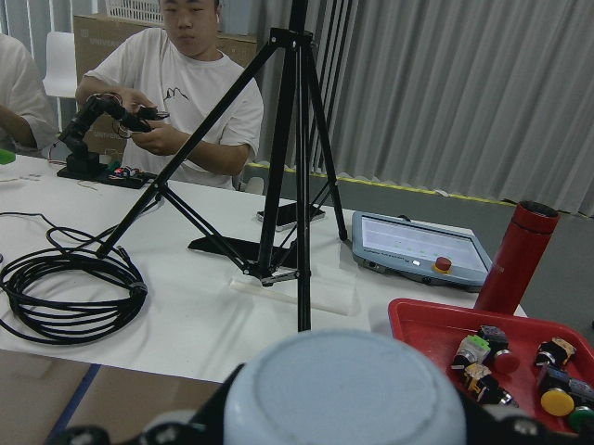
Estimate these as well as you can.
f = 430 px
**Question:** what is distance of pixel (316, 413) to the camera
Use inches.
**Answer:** I'd estimate 4.2 inches.

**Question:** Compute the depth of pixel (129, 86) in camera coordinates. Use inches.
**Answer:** About 56.1 inches from the camera.

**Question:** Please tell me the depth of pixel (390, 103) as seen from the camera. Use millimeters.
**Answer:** Depth: 3199 millimeters.

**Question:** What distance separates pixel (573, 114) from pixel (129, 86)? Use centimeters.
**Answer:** Around 314.8 centimeters, point to point.

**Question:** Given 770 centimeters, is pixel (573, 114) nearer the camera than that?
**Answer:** yes

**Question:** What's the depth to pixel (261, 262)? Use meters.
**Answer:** Around 0.713 meters.

